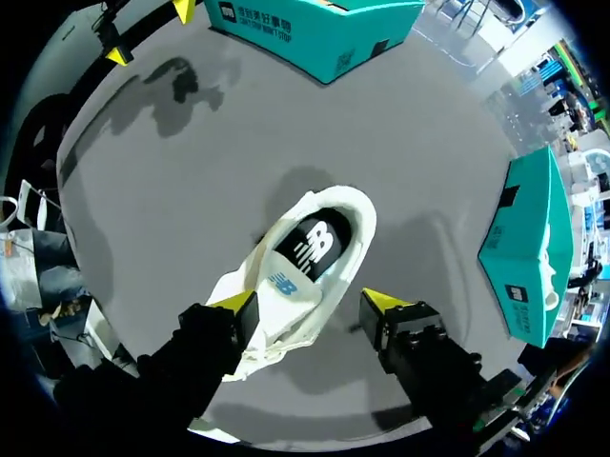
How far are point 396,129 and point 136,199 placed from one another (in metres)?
0.434

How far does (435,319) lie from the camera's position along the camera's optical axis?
64 mm

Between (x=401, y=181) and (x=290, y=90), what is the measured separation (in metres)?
0.220

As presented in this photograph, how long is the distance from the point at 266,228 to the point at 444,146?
1.079 feet

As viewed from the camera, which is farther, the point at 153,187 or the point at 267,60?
the point at 267,60

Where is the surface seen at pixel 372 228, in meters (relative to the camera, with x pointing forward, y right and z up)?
(0.153, 0.051, -0.006)

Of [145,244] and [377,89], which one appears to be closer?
[145,244]

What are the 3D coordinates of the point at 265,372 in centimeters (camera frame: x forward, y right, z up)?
(23.3, -6.2, -22.8)

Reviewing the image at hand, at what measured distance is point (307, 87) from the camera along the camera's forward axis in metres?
0.272

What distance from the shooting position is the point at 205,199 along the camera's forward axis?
24.9cm

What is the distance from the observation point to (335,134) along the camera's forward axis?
0.878 feet

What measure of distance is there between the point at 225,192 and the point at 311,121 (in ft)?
0.514

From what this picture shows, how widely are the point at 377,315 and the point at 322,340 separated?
0.206 metres

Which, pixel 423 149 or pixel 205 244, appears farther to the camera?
pixel 423 149

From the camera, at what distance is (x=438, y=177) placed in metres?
0.274

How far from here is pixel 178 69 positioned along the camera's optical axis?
26.2cm

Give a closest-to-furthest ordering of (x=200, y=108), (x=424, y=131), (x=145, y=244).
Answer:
(x=145, y=244)
(x=200, y=108)
(x=424, y=131)

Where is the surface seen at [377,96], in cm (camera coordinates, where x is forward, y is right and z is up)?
(27.9, 11.9, 20.7)

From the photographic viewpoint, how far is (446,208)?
271 millimetres

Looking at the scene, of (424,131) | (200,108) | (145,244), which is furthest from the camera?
(424,131)

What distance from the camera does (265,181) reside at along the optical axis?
0.841ft

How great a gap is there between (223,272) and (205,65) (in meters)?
0.378

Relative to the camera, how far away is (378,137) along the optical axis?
27.2 cm
